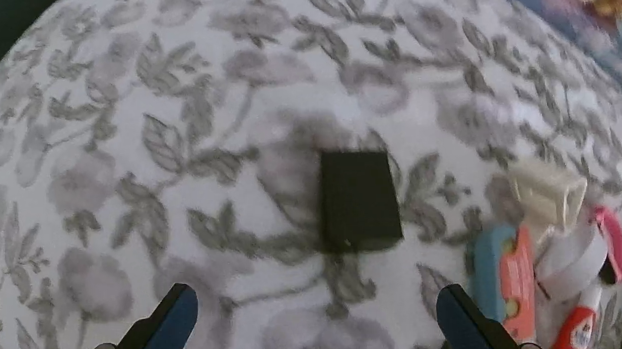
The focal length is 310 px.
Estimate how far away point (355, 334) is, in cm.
15.8
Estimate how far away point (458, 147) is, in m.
0.197
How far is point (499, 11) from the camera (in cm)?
26.3
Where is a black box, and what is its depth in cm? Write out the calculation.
Pixel: (358, 201)
Edges: (319, 203), (397, 200)
Apparent span = √((397 - 319)² + (203 - 200)²) = 78 px
True span ≈ 4.0 cm
Distance = focal length · true span / apparent span = 310 · 4.0 / 78 = 15.9 cm
